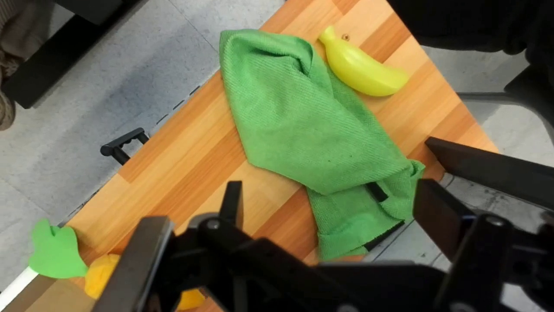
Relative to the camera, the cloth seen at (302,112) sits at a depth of 28.8 centimetres.
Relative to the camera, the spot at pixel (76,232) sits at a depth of 29.0 centimetres.
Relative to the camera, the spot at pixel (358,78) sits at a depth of 28.7 centimetres.
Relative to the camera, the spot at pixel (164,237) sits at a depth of 10.5 centimetres.
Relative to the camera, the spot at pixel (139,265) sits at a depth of 9.1 centimetres.
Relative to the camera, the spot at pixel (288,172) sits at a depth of 30.4 centimetres.
